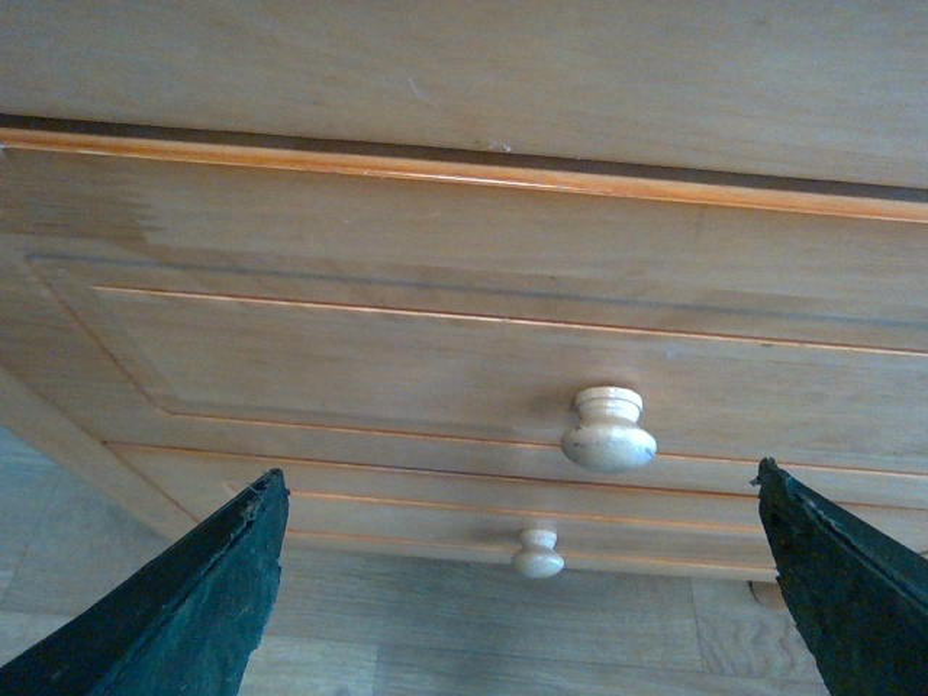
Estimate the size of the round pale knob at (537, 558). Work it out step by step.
Physical size ≈ 2.3 cm
Opposite edges: (537, 529), (537, 577)
Size in the image = 577 - 529 = 48 px
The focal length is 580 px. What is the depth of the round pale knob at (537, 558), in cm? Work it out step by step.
Distance from the camera = focal length * physical size / size in the image = 580 * 2.3 / 48 = 27.8 cm
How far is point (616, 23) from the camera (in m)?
0.077
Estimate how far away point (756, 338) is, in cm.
13.3
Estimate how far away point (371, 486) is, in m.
0.244
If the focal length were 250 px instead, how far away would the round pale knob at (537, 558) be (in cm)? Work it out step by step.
Distance from the camera = focal length * physical size / size in the image = 250 * 2.3 / 48 = 12.0 cm
